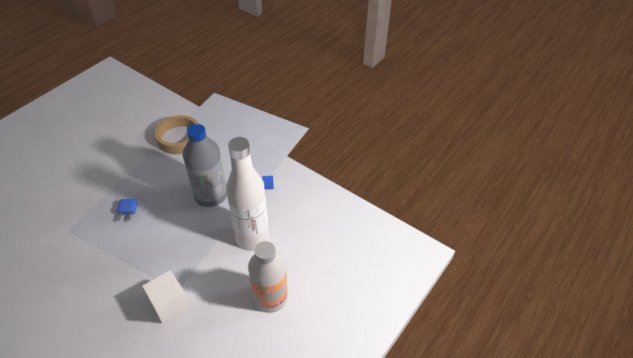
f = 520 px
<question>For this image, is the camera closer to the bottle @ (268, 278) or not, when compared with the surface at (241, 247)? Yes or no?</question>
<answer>yes</answer>
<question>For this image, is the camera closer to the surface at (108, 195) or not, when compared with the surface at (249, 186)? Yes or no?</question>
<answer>no</answer>
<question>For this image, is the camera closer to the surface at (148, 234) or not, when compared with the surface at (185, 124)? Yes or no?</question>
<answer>yes</answer>
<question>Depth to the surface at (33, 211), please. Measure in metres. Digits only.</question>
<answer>0.958</answer>
